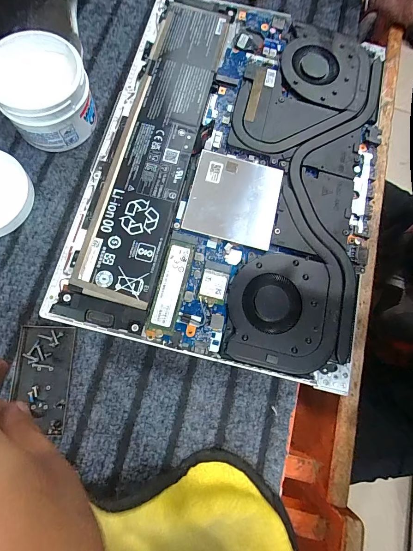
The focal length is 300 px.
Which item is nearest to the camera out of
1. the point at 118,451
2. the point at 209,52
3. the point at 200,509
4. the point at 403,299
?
the point at 200,509

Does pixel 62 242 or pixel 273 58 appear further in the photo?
pixel 273 58

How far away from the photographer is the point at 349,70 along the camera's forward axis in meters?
0.304

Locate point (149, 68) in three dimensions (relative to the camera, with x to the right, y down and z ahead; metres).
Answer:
(-0.054, -0.197, 0.281)

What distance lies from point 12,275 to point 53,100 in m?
0.143

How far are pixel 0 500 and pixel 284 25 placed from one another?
42.4 cm

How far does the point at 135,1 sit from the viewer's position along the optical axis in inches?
12.70

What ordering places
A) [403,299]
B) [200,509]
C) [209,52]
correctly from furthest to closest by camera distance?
[403,299] > [209,52] > [200,509]

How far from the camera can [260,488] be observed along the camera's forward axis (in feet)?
0.751

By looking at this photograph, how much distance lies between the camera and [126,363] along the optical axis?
0.242 meters

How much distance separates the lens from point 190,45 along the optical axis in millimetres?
293

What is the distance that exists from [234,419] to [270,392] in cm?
3.7

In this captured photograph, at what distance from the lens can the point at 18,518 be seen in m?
0.091

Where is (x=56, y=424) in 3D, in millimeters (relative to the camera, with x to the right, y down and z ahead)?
(-113, 113, 224)

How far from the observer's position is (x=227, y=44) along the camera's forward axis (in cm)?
30.2

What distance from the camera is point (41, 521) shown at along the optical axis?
0.310ft

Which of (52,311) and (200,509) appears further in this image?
(52,311)

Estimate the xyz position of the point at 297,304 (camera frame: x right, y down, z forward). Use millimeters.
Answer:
(74, 23, 247)

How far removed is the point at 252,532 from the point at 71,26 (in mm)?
467

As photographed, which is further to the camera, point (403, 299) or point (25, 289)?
point (403, 299)

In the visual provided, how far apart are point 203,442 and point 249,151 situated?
0.251m

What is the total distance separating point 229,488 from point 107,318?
15.3 cm

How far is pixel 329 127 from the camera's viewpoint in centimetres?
28.8
